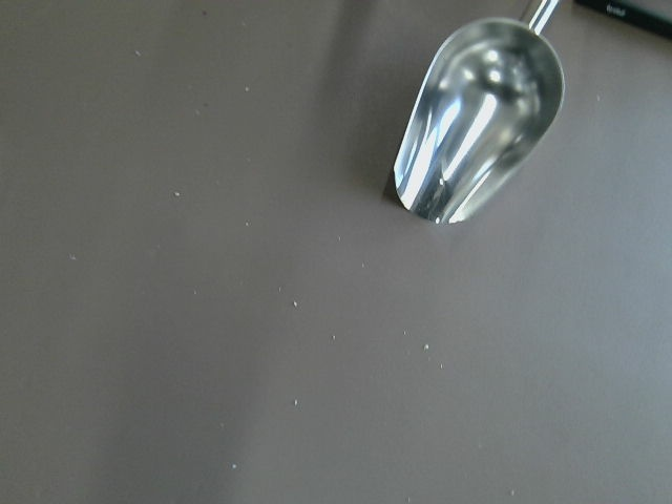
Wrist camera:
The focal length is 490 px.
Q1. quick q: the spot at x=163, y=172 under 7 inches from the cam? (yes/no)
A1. No.

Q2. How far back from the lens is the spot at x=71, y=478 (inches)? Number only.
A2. 12.9

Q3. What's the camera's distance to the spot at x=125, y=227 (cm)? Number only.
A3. 35.2

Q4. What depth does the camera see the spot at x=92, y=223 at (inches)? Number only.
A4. 13.8

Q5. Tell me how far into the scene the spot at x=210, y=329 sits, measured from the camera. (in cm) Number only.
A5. 34.9

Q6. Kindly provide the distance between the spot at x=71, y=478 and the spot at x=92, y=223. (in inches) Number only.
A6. 6.9

